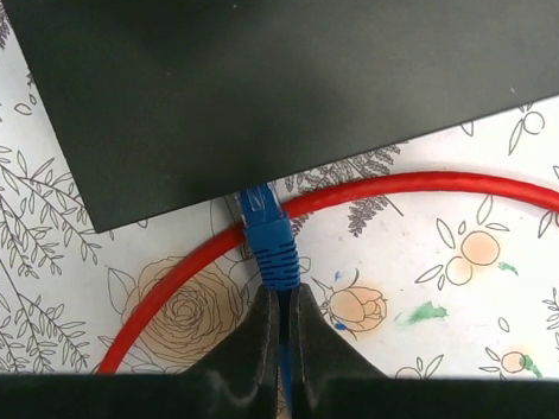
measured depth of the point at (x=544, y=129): 0.141 metres.
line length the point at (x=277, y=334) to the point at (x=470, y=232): 0.080 metres.
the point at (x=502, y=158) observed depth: 0.143 metres.
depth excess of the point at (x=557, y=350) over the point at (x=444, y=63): 0.040 metres.
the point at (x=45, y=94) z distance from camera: 0.118 metres.
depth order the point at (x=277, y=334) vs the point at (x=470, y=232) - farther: The point at (x=470, y=232).
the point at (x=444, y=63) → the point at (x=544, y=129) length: 0.051 metres.
